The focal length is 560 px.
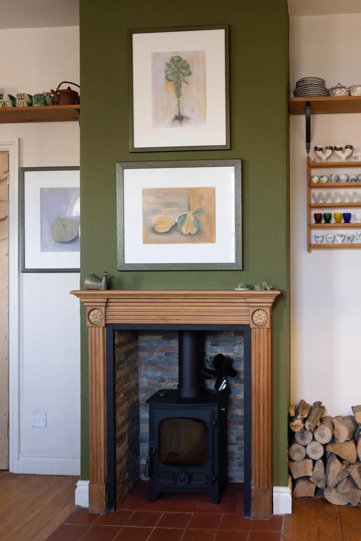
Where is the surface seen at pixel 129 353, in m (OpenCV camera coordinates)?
(-0.32, 0.51, 3.50)

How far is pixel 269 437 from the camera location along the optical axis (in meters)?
3.07

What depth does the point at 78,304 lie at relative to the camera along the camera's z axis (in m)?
3.80

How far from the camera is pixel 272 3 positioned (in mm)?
3096

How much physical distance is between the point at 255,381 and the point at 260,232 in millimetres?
818

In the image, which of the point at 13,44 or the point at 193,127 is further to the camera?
the point at 13,44

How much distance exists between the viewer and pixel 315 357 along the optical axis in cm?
362

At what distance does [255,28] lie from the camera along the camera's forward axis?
10.2ft

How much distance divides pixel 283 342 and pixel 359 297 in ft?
2.55

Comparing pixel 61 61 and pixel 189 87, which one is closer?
pixel 189 87

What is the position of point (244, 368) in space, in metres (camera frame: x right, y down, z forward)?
(0.35, 0.54, 3.11)

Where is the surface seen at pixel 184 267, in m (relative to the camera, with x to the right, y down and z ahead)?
(0.02, -0.02, 3.17)

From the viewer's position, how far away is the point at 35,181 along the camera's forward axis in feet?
12.5

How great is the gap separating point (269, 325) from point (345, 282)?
827mm

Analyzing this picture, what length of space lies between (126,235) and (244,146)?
83 centimetres

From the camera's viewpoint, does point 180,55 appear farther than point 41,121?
No

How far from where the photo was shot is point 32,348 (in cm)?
384

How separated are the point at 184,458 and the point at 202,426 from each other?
22cm

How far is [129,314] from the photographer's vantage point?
3.16m

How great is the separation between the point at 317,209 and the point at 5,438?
8.51ft

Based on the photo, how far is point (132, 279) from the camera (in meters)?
3.22
